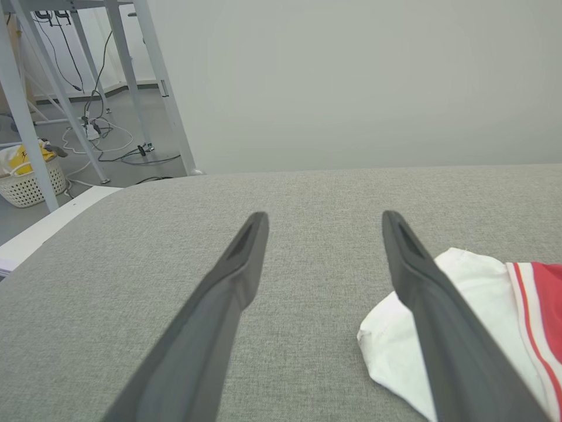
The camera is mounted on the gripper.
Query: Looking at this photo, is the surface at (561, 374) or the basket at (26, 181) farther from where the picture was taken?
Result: the basket at (26, 181)
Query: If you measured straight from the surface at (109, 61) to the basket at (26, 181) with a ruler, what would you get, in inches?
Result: 73.2 inches
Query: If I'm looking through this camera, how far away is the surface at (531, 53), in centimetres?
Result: 45.6 centimetres
